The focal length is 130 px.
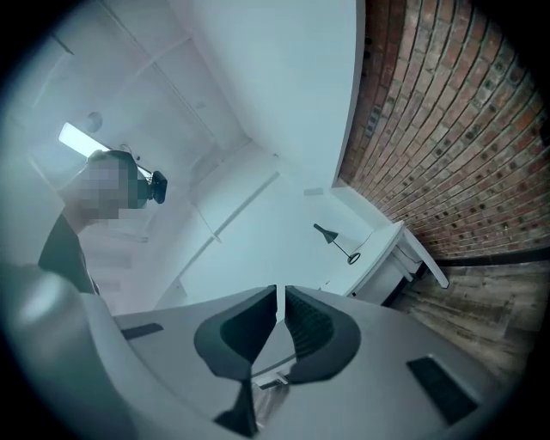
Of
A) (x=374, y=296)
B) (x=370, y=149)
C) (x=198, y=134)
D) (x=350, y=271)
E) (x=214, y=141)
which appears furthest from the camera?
(x=214, y=141)

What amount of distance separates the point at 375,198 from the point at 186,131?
225.4 cm

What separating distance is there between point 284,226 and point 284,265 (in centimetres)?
42.6

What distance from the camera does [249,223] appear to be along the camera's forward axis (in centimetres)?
152.6

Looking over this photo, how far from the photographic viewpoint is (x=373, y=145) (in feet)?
2.14

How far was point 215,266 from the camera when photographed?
1483mm

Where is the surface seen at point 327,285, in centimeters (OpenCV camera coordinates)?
(42.6, 57.5, 103.9)

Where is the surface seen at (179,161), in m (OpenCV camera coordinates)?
(-1.404, -0.837, 1.447)

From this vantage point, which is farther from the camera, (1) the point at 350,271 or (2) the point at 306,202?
(2) the point at 306,202

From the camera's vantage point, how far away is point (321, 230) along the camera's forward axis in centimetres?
114.9

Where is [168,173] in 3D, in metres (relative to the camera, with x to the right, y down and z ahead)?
(-1.597, -0.684, 1.451)

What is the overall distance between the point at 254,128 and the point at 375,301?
2382mm

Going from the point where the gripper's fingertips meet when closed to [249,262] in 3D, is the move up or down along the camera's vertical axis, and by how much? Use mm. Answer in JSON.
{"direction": "down", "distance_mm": 417}

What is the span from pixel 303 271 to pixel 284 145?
1.33m

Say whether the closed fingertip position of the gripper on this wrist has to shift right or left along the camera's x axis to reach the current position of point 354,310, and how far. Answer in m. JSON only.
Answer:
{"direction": "right", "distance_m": 0.049}

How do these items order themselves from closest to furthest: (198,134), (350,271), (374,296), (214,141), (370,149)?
(370,149), (350,271), (374,296), (198,134), (214,141)

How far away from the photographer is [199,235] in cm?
159.3

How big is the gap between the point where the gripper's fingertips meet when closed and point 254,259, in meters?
1.37

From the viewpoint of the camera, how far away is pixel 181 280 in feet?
5.08

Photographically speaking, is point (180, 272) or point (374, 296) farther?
point (180, 272)

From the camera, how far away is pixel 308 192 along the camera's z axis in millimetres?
1383

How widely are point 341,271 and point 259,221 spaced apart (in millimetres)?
1011

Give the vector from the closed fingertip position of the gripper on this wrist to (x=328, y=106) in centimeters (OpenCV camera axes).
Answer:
(27.4, -68.0, 43.7)

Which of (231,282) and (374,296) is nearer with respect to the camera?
(374,296)

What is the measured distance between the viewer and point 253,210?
5.120ft

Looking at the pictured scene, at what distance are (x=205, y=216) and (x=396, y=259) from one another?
2321 mm

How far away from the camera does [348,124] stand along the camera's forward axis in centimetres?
58.5
